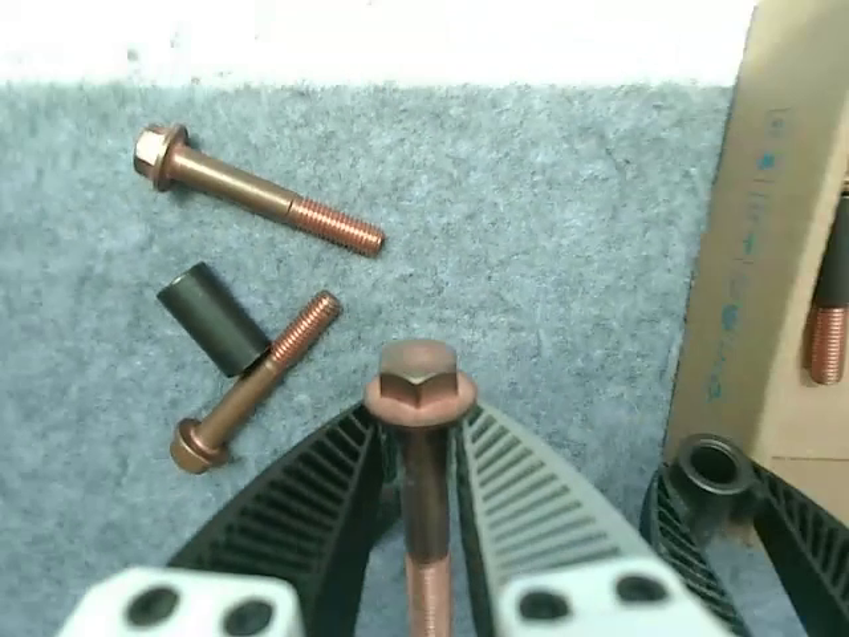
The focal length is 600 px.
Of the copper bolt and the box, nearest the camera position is the copper bolt.
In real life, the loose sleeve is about 34 millimetres long.
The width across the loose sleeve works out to 17 millimetres.
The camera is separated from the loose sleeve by 184 millimetres.
